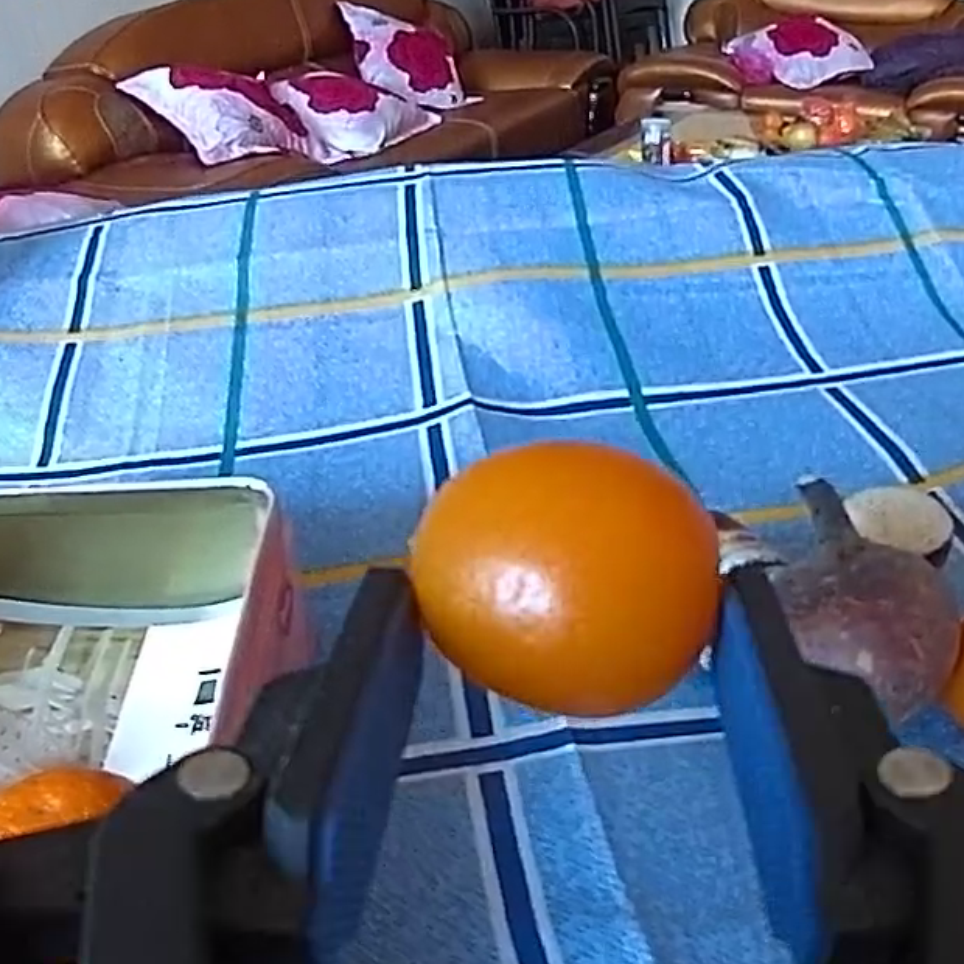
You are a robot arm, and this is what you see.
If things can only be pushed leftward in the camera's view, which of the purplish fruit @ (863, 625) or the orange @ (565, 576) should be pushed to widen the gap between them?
the orange
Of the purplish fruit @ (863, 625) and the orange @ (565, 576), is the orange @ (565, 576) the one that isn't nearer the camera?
no
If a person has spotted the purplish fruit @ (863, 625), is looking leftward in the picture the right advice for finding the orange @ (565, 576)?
yes
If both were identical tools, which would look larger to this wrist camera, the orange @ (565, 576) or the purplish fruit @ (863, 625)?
the orange
